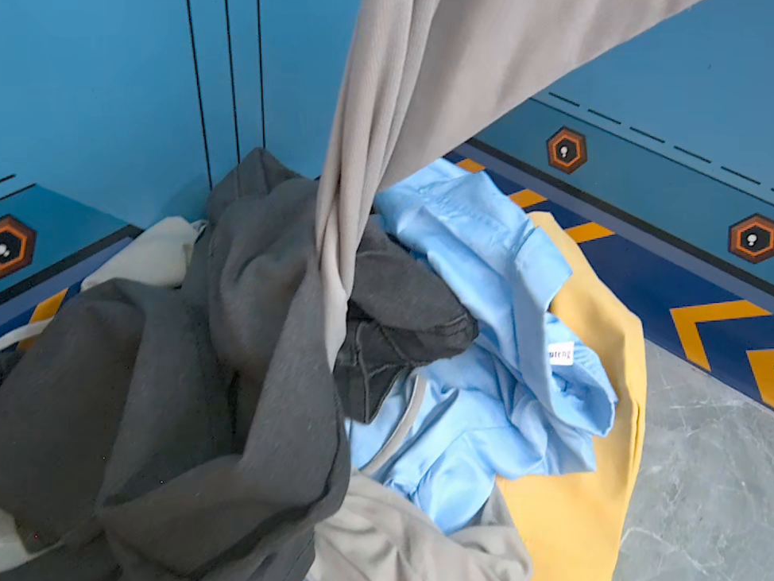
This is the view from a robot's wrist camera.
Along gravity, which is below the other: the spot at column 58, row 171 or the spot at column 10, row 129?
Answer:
the spot at column 58, row 171
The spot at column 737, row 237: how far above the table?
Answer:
9.9 centimetres
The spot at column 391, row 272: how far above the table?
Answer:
13.9 centimetres
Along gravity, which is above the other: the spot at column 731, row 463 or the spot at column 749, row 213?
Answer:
the spot at column 749, row 213
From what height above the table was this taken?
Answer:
37.9 centimetres
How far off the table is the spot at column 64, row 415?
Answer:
5.8 centimetres
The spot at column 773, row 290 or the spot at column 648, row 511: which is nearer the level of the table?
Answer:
the spot at column 648, row 511
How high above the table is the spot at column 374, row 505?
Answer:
4.2 centimetres
